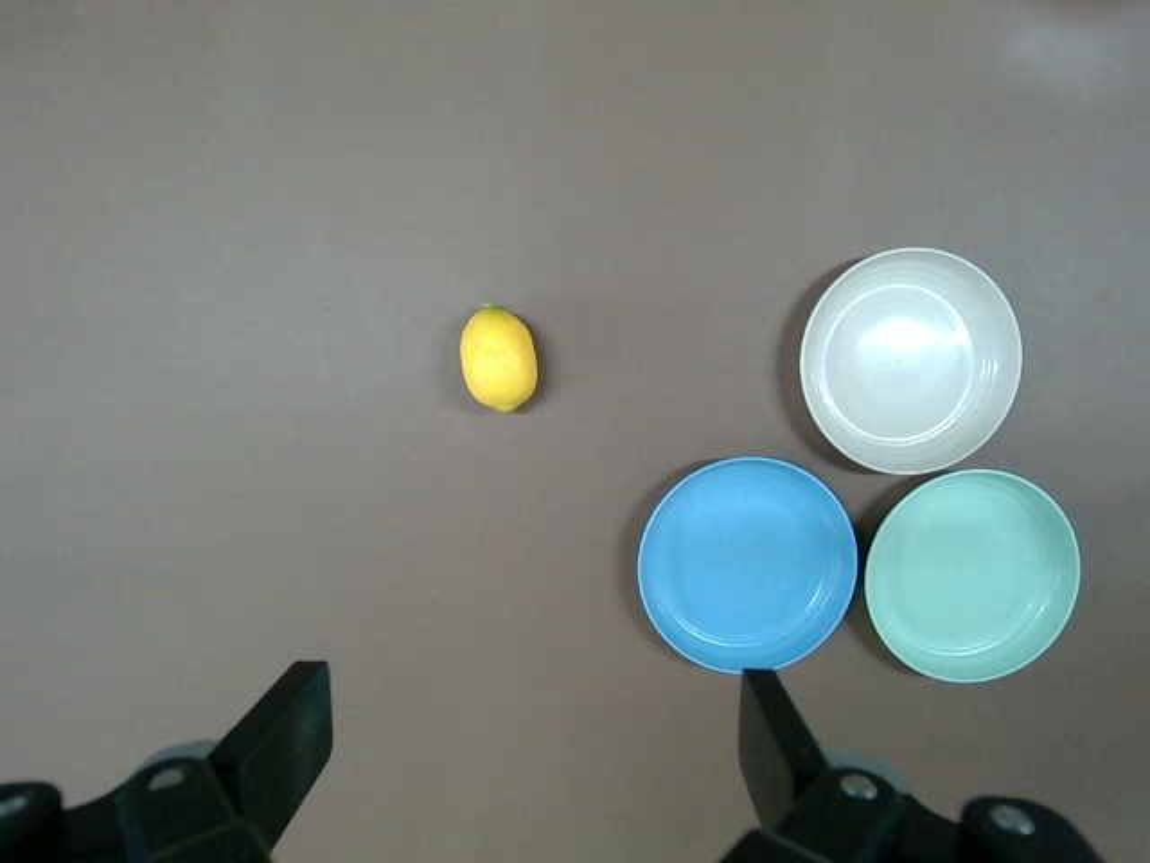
Is the lemon seen at (496,349) nearer to the camera than the plate seen at (748,556), or the other way round? Return JSON. Answer: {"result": "lemon"}
How wide does the hand have to open to take the lemon seen at (496,349) (m)? Return JSON. Answer: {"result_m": 0.061}
